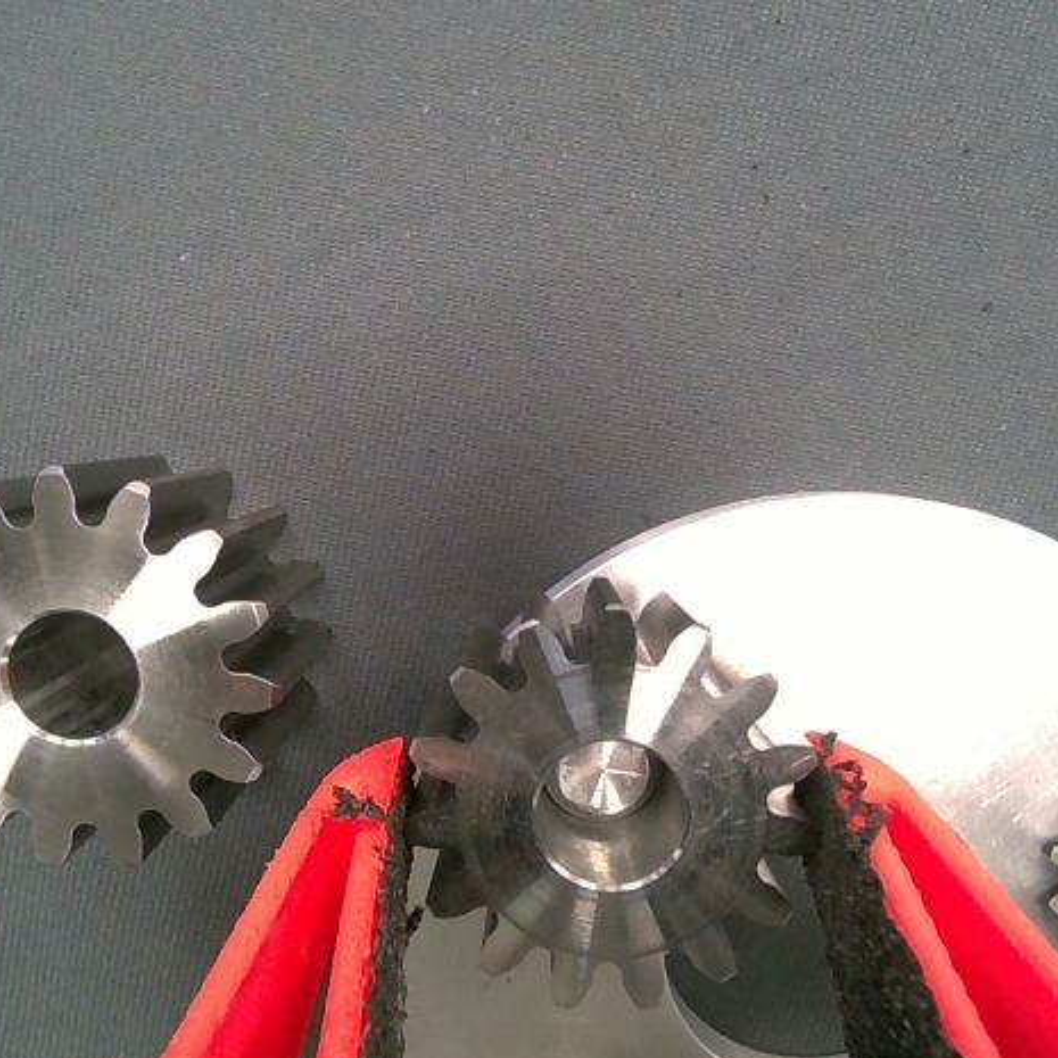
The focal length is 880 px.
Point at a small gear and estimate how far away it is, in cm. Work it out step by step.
Pixel: (135, 558)
Edges: (92, 464), (104, 837)
Apparent size = √((104 − 92)² + (837 − 464)²) = 373 px
Actual size ≈ 4.6 cm
Distance from the camera = focal length × actual size / apparent size = 880 × 4.6 / 373 = 10.9 cm
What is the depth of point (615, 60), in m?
0.122
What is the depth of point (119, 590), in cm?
10.2
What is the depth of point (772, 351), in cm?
12.8
